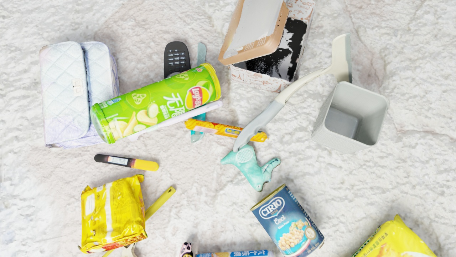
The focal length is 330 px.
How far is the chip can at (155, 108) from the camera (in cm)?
56.5
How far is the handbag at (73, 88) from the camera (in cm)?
60.6
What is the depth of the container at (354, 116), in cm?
57.2
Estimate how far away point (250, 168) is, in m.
0.58
